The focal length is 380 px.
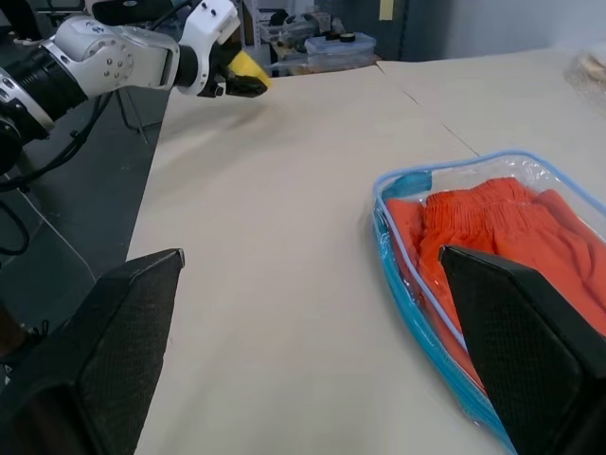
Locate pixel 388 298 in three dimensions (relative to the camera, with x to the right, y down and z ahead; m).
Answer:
(0.067, 0.052, 0.275)

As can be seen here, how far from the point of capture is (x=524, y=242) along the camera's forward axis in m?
0.269

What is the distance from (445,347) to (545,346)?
0.561ft

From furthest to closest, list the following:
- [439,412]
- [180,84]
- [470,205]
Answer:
[180,84] > [470,205] > [439,412]

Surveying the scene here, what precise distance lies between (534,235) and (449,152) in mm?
188

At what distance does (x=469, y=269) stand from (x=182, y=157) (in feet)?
1.329

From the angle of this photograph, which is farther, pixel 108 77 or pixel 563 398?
pixel 108 77

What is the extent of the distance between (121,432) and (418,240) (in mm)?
253

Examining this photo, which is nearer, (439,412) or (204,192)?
(439,412)

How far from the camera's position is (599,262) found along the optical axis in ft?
0.834

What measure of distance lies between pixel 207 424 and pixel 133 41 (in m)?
0.328

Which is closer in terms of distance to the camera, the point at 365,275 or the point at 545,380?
the point at 545,380

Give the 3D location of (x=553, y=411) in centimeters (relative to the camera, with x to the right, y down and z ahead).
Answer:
(4.2, 3.0, 6.0)

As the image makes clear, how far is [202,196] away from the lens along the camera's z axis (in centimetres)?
38.1

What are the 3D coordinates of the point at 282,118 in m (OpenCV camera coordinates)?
(-0.021, -0.152, 0.517)

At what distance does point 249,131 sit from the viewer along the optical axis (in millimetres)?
488

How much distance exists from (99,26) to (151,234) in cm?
18.6

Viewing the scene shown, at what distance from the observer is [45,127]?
0.320m

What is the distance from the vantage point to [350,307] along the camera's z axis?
0.888ft

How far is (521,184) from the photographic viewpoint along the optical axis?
12.70 inches

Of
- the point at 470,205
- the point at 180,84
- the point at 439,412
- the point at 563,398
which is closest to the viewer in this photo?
the point at 563,398

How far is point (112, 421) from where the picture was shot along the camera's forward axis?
2.39 inches

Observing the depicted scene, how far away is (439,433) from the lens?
200mm
